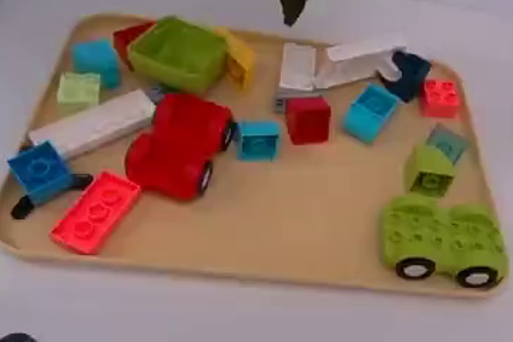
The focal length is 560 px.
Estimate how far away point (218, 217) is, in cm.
42.3
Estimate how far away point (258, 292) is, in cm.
39.2
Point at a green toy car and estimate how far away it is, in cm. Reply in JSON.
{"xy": [455, 242], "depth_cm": 41.7}
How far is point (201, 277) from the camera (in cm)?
39.1
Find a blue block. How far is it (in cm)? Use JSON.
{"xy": [40, 171], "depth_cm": 39.1}
